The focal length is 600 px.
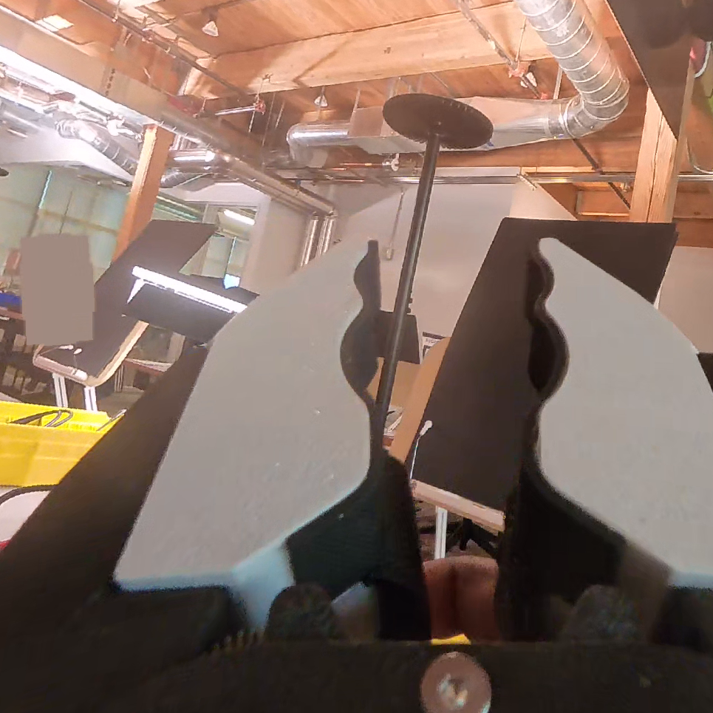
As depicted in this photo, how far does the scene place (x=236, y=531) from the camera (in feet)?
0.239

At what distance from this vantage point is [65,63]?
187.25 inches

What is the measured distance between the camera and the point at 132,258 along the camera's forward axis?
164.2 centimetres

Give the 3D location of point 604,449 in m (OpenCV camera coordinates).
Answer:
(0.033, 0.012, 0.074)

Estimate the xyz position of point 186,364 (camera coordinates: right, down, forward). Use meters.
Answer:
(-0.024, 0.000, 0.096)

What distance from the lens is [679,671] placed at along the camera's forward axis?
0.051m

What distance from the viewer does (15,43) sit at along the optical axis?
4.495m

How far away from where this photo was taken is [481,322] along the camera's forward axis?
88.3 cm

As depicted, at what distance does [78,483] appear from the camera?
8.1cm

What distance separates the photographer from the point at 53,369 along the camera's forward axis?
1.517 meters

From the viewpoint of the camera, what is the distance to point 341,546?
75 mm
